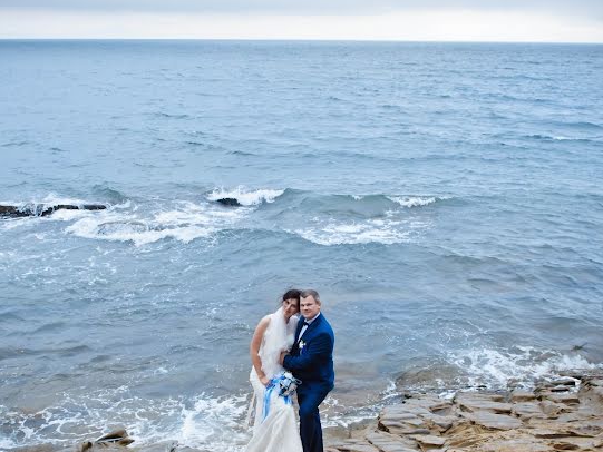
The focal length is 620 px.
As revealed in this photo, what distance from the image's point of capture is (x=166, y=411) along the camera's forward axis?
13.2 meters

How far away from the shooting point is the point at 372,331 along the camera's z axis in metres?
17.2

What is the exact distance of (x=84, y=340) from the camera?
53.7 feet

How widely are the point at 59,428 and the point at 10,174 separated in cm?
2640

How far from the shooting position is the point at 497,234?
25.8 m

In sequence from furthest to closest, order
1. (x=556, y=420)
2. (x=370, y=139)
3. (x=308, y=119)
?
(x=308, y=119)
(x=370, y=139)
(x=556, y=420)

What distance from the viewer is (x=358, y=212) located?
2858cm

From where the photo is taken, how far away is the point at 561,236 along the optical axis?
25.6 m

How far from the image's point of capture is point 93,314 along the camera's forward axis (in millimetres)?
17943

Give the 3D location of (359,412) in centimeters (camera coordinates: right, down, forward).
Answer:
(122, 398, 1315)

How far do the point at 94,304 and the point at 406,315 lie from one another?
9.45 metres

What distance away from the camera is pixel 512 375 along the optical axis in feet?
48.9

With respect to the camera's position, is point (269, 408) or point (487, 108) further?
point (487, 108)

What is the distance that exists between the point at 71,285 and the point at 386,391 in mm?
11186

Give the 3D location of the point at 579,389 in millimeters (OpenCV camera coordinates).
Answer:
(5923, 3503, 13482)

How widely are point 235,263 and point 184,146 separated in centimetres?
2322

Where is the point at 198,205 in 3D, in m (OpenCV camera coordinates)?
(-4.92, -0.98, 29.34)

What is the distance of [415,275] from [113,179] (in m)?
19.5

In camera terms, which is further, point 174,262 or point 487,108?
point 487,108

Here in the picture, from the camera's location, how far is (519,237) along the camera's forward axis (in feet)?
83.4

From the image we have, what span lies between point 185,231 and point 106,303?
707 centimetres

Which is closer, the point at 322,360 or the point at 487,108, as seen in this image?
the point at 322,360

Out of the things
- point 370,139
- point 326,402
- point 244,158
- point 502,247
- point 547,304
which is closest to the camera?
point 326,402
